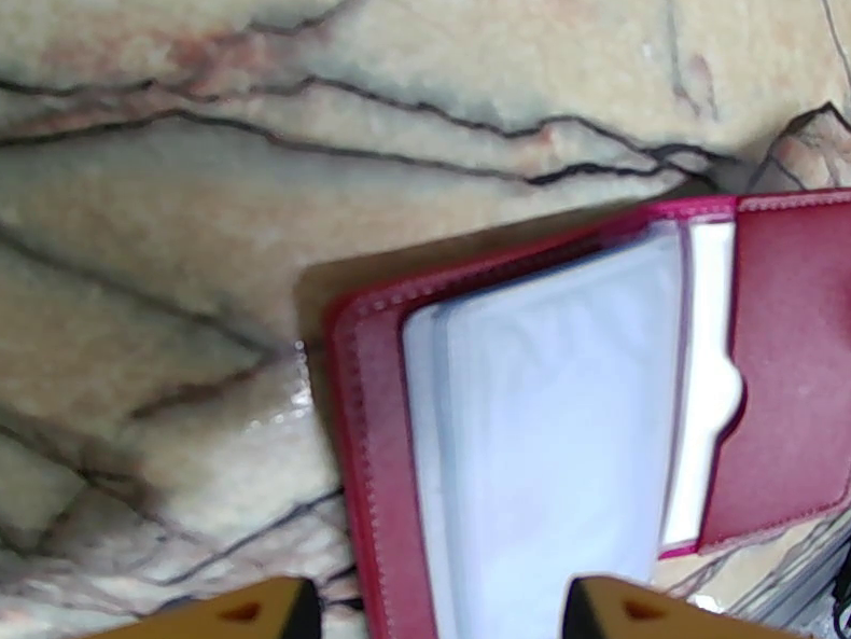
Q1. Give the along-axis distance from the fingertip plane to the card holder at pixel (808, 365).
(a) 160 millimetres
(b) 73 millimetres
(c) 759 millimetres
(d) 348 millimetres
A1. (b)

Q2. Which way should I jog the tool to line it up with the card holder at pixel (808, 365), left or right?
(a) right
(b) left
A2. (a)

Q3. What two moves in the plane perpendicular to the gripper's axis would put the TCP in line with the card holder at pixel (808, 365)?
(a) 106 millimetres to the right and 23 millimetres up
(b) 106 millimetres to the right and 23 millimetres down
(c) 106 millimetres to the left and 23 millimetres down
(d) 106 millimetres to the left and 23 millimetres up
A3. (b)

